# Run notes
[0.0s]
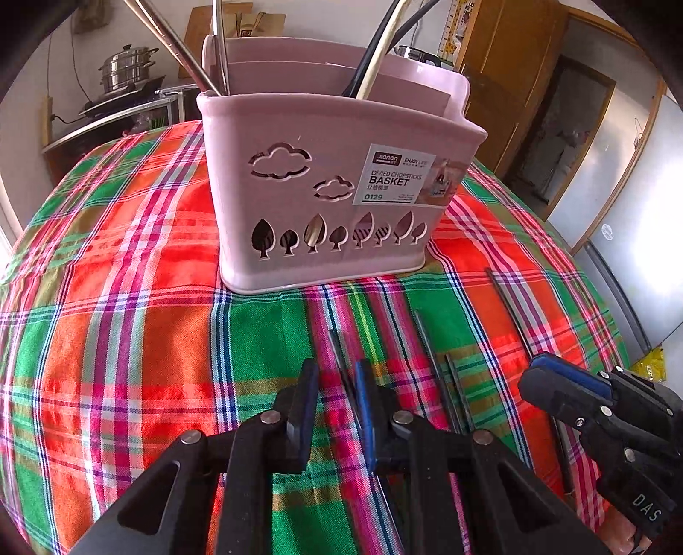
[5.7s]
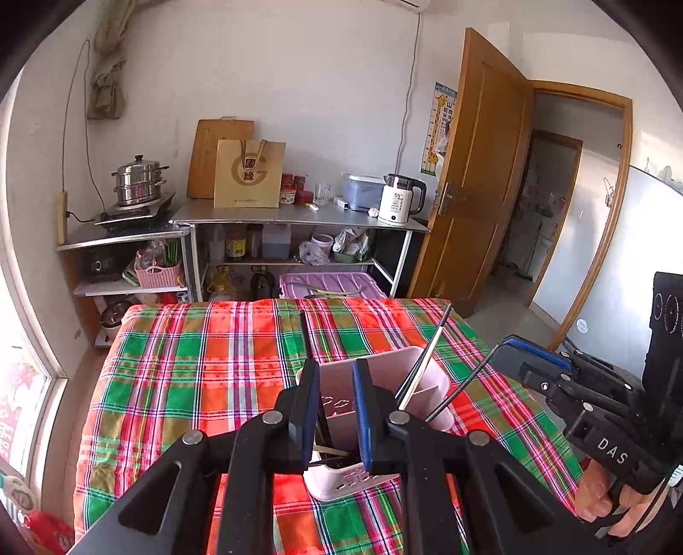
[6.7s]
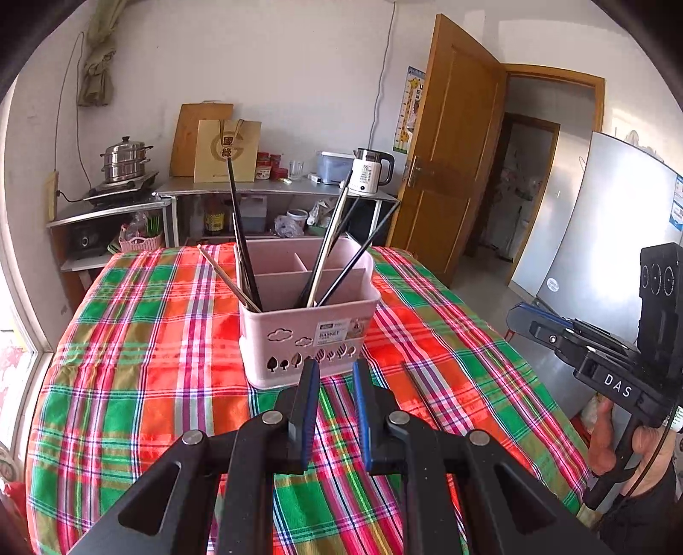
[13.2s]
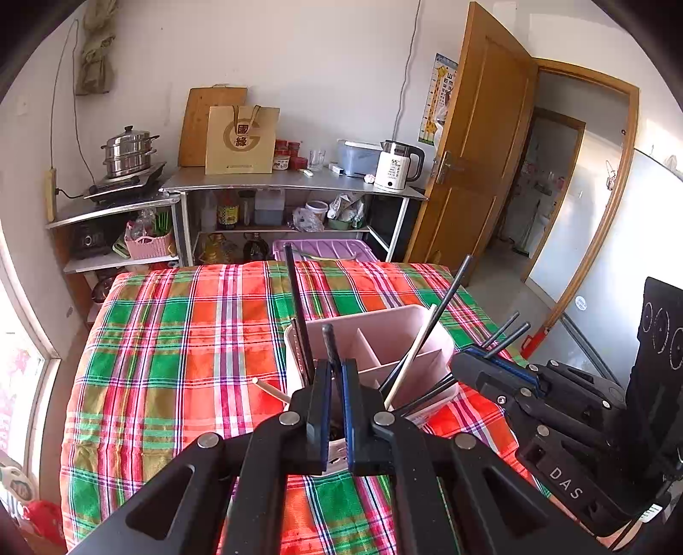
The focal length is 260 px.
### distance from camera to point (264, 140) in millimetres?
974 millimeters.

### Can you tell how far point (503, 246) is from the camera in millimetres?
3092 millimeters.

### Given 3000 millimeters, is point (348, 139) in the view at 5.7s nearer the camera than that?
Yep.

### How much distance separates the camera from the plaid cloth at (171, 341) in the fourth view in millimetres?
325 millimeters.

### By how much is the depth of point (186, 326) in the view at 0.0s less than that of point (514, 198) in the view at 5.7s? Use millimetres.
1348 millimeters.

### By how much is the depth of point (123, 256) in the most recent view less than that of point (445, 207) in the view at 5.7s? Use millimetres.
380 millimeters.

